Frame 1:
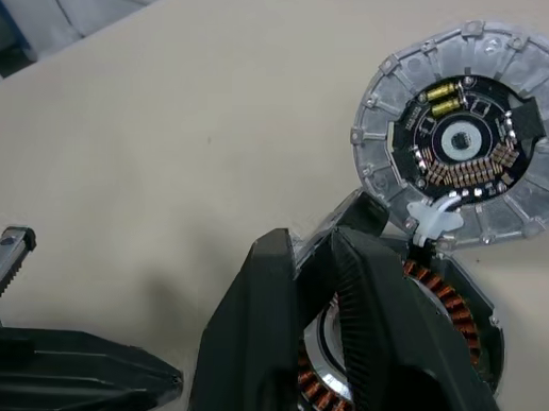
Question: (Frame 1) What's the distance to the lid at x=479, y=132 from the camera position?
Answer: 170 millimetres

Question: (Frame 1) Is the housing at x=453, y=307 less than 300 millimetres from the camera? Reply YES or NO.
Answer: YES

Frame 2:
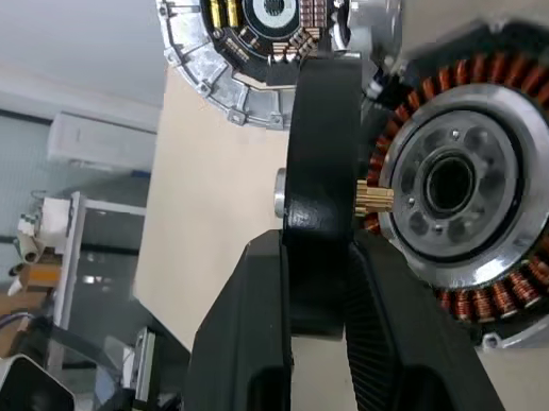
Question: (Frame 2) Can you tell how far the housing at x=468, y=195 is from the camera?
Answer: 125 millimetres

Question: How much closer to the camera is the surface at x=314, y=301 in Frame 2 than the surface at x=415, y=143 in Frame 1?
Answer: 96 millimetres

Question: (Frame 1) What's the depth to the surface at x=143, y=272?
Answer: 244 millimetres

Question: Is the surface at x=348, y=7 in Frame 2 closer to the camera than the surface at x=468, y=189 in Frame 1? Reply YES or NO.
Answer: YES

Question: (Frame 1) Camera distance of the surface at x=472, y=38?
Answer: 158 millimetres

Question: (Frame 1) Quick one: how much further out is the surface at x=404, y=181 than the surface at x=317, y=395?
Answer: 26 millimetres

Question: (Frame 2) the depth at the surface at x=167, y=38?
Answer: 159 millimetres

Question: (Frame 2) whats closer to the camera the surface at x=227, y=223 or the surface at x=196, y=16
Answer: The surface at x=196, y=16

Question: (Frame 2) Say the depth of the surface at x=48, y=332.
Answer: 207 millimetres

